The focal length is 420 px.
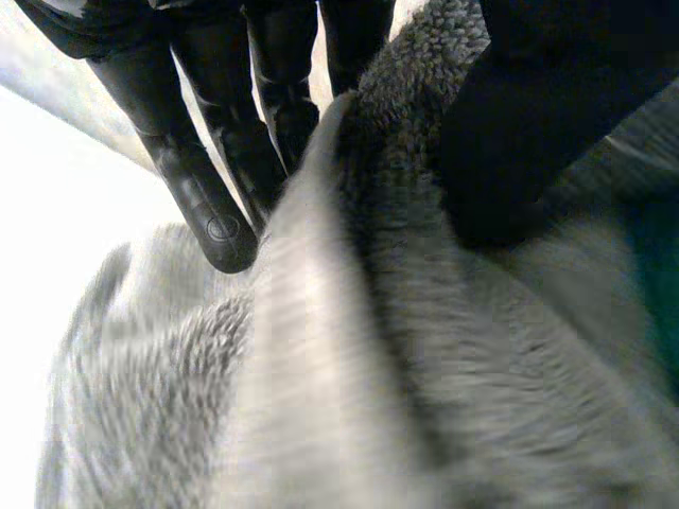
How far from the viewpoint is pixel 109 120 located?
471 millimetres

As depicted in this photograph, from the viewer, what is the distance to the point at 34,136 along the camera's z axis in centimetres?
45.3

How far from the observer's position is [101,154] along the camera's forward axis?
463 millimetres

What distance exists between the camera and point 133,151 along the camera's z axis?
0.48m

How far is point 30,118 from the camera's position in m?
0.46

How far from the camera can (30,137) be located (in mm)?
452

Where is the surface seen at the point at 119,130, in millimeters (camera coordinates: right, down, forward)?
(-254, -146, 475)

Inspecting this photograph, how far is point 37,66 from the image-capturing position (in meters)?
0.45

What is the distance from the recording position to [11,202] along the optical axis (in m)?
0.42

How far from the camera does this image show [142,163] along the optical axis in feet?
1.60
